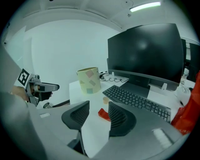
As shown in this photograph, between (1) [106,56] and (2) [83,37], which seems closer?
(2) [83,37]

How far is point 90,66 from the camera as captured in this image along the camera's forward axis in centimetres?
136.1

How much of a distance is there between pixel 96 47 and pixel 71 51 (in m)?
0.742

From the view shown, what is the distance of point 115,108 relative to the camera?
2.64 inches

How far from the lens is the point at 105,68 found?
1676 millimetres

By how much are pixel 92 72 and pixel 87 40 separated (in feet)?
4.645

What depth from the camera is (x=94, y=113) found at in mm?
200

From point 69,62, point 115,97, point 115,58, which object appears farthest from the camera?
point 69,62

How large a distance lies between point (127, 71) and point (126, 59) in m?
0.088

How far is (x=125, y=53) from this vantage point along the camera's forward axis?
0.922ft

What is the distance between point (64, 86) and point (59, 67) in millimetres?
504

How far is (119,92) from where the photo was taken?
11.36 inches

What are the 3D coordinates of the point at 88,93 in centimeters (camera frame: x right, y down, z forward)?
(-8.4, 10.9, 34.6)

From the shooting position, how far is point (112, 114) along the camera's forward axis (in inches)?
3.00

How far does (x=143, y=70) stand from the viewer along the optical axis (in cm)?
21.5

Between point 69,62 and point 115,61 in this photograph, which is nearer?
point 115,61

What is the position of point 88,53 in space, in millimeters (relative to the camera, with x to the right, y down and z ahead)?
(-322, -747, 1255)
